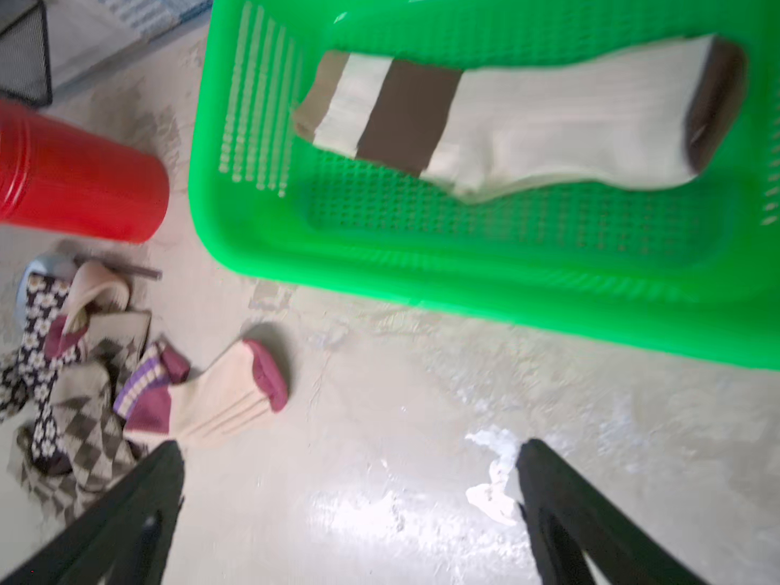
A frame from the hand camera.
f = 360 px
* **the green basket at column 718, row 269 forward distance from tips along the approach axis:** 128 millimetres
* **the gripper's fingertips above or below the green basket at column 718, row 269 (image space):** below
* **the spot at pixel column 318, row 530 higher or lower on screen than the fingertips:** lower
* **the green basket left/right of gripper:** right
